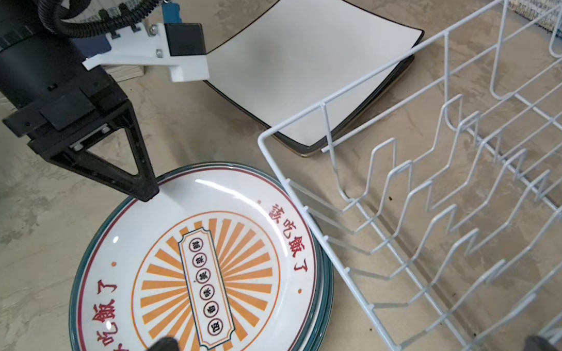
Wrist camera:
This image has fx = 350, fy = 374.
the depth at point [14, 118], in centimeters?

26.0 centimeters

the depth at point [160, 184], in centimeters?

37.5 centimeters

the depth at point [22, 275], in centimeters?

41.9 centimeters

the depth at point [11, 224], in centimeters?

45.8 centimeters

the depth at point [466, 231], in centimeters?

31.9 centimeters

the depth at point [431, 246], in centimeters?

32.1 centimeters

